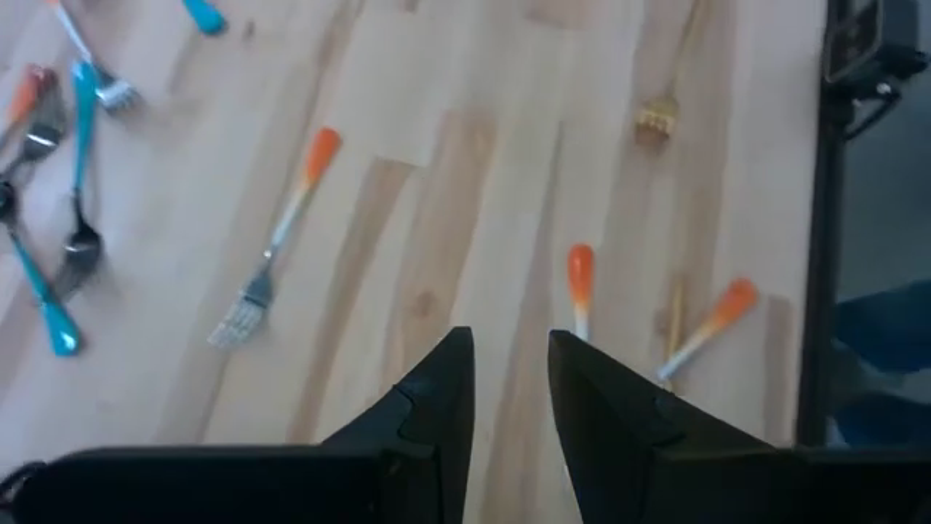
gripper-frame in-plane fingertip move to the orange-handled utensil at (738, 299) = Right 17.2 cm; down 7.4 cm
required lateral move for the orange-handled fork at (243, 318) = Left
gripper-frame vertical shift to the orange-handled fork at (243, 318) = Down 8.9 cm
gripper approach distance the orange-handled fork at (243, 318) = 19.6 cm
